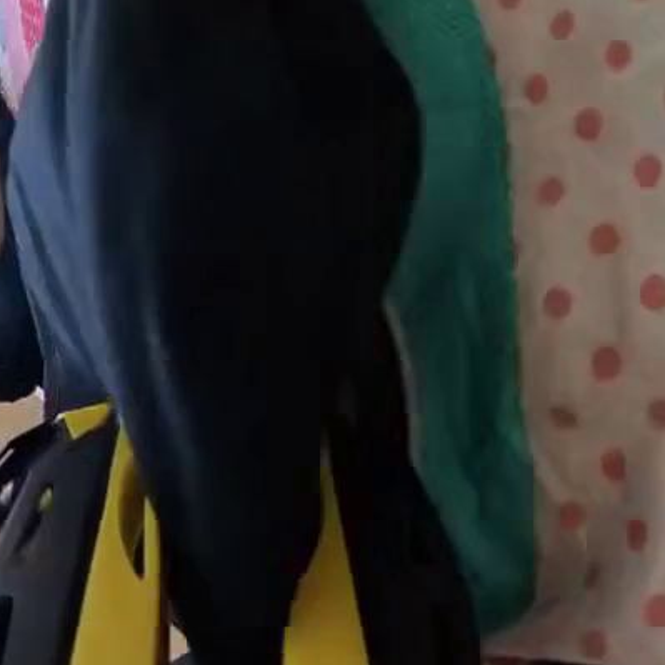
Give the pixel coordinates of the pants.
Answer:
(222,164)

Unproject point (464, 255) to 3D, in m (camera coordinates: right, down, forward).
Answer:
(0.036, -0.021, 0.126)

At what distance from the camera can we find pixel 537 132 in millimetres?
106

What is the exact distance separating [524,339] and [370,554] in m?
0.07

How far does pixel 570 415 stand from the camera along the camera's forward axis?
0.365 ft

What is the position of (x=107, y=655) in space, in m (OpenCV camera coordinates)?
(-0.031, 0.047, 0.051)

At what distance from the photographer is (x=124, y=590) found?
0.06 metres

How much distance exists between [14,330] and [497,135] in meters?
0.70

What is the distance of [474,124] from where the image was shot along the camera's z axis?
0.375ft

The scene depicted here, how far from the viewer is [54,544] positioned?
0.07 metres

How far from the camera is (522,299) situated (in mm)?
116

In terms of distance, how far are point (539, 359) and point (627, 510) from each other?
4.4 centimetres

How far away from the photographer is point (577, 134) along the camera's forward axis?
10.0 cm

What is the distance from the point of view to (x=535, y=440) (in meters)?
0.12

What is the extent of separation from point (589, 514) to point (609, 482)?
11mm
